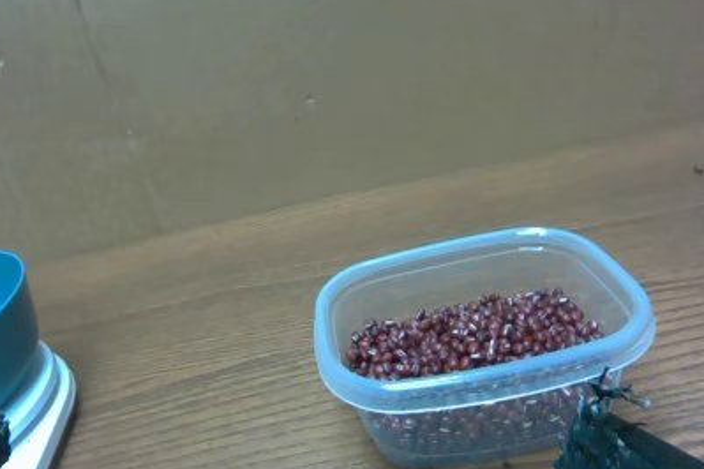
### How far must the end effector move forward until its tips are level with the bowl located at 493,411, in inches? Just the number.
5.1

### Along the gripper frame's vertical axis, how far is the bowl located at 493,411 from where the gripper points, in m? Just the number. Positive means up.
-0.116

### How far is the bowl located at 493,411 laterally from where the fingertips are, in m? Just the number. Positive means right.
+0.092

